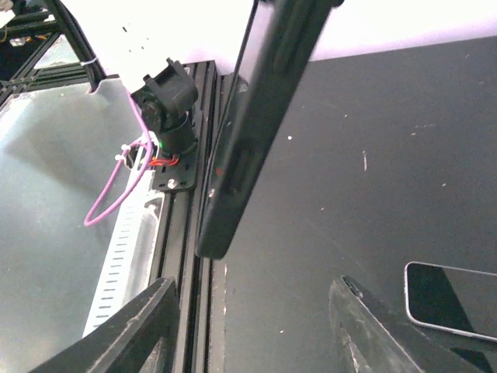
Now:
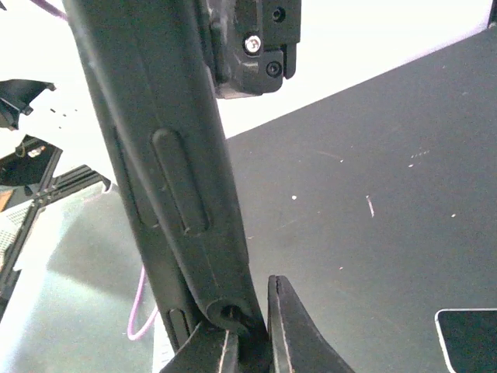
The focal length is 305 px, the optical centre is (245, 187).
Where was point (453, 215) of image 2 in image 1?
[443, 184]
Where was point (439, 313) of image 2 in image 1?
[410, 264]
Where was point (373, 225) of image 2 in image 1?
[362, 178]
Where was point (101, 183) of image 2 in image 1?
[87, 84]
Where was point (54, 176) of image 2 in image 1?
[36, 67]
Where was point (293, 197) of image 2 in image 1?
[289, 138]
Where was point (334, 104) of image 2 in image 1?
[350, 65]
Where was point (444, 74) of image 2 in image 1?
[466, 62]
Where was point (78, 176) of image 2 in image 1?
[62, 73]
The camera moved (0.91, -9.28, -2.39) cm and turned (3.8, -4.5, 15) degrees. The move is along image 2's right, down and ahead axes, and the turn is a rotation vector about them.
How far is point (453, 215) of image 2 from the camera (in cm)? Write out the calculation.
In image 1: (443, 184)
Lens distortion: small
With the camera's turn undone = (443, 184) rotated by (-3.8, 4.5, -15) degrees = (472, 147)
Parallax in y = 147 - 215 = -68 px
Pixels from centre = 147 - 187 = -40 px
Depth = (focal length * move down - pixels from centre * move ahead) / parallax = (305 * (-9.28) - (-40) * (-2.39)) / (-68) = (-2830.4 - 95.6) / (-68) = -2926 / (-68) = 43.0 cm
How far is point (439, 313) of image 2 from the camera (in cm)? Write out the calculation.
In image 1: (410, 264)
Lens distortion: small
With the camera's turn undone = (410, 264) rotated by (-3.8, 4.5, -15) degrees = (463, 238)
Parallax in y = 238 - 313 = -75 px
Pixels from centre = 238 - 187 = 51 px
Depth = (focal length * move down - pixels from centre * move ahead) / parallax = (305 * (-9.28) - 51 * (-2.39)) / (-75) = (-2830.4 - (-121.89)) / (-75) = -2708.51 / (-75) = 36.1 cm
